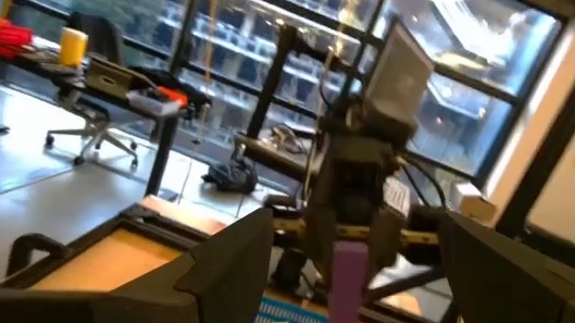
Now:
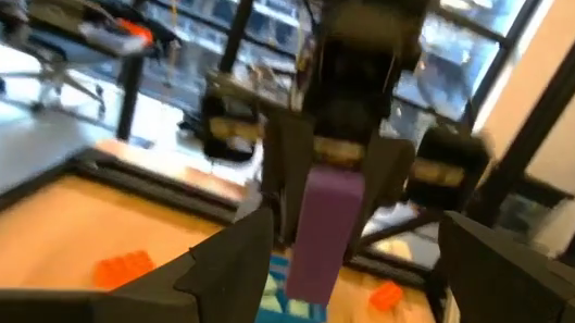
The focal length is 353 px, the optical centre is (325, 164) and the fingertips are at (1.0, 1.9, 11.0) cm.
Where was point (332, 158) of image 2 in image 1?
[348, 234]
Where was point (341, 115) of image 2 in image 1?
[352, 205]
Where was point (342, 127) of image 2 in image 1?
[354, 212]
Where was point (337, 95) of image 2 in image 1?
[348, 192]
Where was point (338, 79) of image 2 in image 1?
[347, 184]
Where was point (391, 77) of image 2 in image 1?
[380, 180]
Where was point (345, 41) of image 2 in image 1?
[348, 161]
